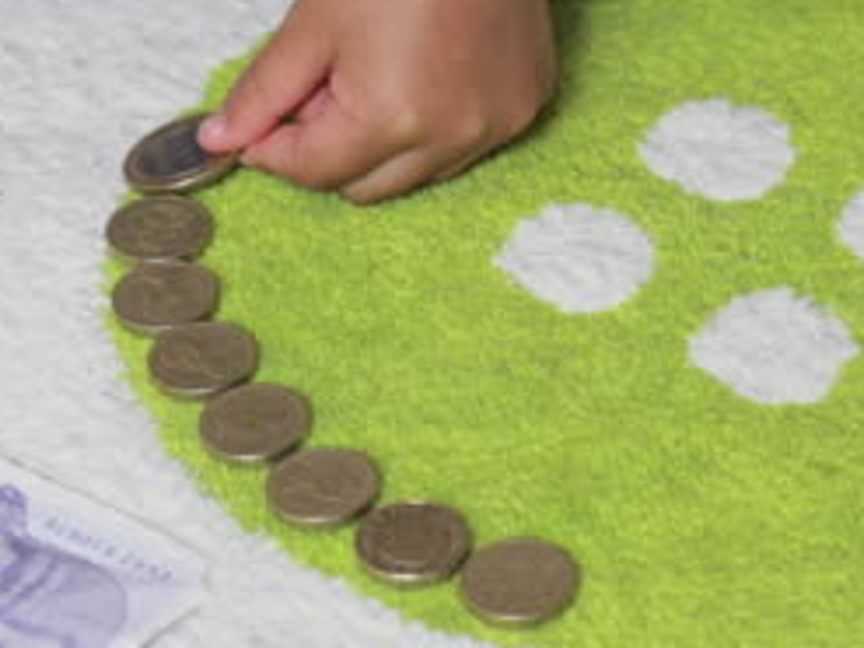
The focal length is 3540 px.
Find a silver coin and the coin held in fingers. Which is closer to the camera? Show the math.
Silver coin: at (414, 544), depth: about 69.7 cm
Coin held in fingers: at (176, 159), depth: about 78.5 cm
Compare the depths: 69.7 < 78.5
Closer to the camera: silver coin
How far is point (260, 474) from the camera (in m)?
0.718
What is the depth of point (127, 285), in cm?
75.6
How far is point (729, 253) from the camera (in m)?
0.772
